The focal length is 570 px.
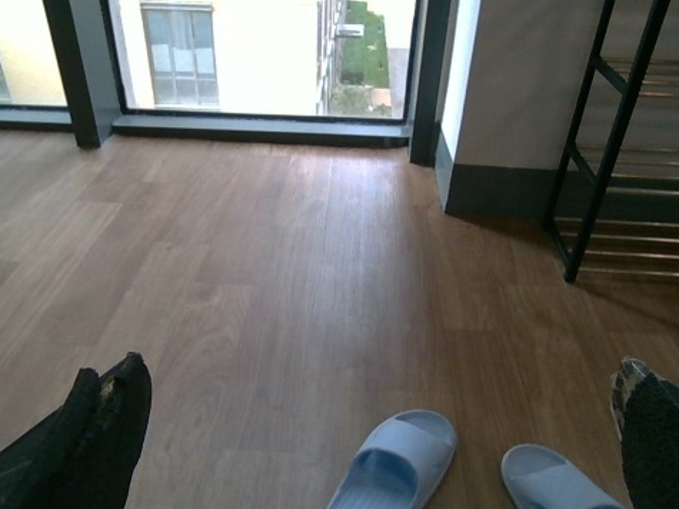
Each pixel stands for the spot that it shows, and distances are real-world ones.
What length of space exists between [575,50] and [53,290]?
3.112ft

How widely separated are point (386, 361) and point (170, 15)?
3.812 ft

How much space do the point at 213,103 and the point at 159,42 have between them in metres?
0.21

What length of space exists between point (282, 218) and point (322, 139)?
425 mm

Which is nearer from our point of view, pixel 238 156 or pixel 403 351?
pixel 403 351

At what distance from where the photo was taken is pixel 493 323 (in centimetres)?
84.8

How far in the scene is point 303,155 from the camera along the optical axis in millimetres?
1403

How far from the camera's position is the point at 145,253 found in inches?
39.11

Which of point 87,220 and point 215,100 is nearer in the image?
point 87,220

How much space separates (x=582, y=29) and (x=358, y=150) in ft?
2.03

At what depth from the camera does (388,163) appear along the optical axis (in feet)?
4.49

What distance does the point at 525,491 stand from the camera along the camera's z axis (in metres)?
0.61

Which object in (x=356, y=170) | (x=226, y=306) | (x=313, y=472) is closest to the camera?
(x=313, y=472)

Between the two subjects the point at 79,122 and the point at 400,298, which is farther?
the point at 79,122

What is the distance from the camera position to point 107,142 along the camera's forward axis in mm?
1463

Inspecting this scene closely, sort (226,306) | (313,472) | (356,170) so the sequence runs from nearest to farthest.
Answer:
(313,472)
(226,306)
(356,170)

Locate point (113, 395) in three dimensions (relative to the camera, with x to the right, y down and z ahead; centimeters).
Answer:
(-3.4, 2.1, 8.4)

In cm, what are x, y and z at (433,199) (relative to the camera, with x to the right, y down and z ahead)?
(19.8, -11.6, 121.0)

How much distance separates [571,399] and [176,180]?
91.3 cm

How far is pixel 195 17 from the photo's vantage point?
4.865ft

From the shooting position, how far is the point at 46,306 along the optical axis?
861 millimetres

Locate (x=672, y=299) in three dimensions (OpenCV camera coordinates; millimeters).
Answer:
(529, 72, 913)

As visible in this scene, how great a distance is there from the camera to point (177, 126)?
4.933 feet
